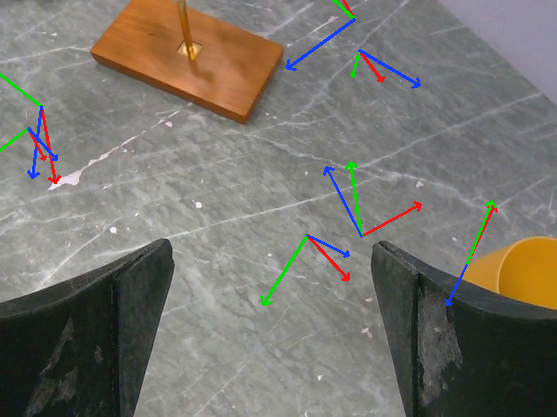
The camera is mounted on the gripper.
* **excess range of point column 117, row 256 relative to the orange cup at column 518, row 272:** 8.8 centimeters
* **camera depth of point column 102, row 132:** 40.5 centimeters
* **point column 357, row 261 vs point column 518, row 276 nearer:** point column 518, row 276
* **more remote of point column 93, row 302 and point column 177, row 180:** point column 177, row 180
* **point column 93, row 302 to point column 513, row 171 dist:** 49.8 centimeters
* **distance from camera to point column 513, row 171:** 43.9 centimeters
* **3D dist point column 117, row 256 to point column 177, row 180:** 10.5 centimeters
